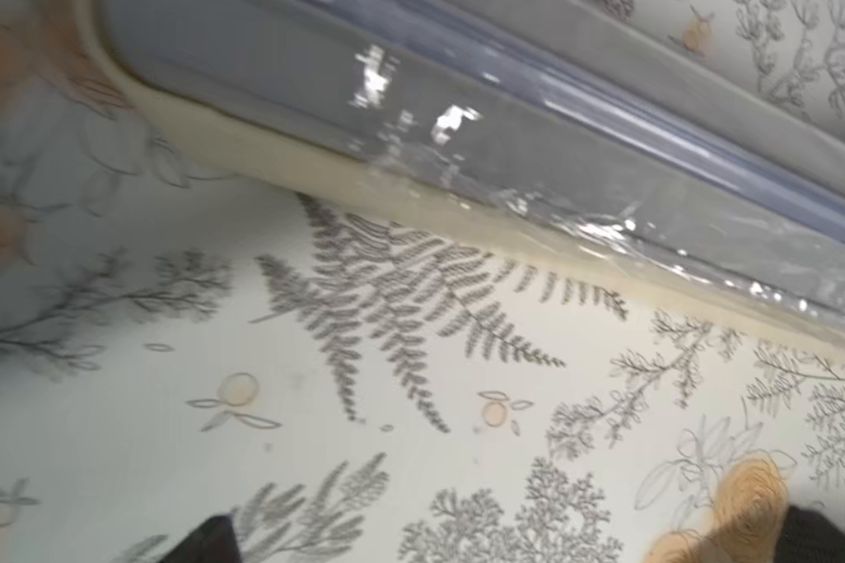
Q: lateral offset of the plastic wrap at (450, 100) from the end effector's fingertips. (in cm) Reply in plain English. To line the gripper up with the plastic wrap at (450, 100), it needs to move 1.0 cm left.
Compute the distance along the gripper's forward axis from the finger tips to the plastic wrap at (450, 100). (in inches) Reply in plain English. Moving straight along its axis, the tool tip reaches the level of the plastic wrap at (450, 100) after 1.6 in.
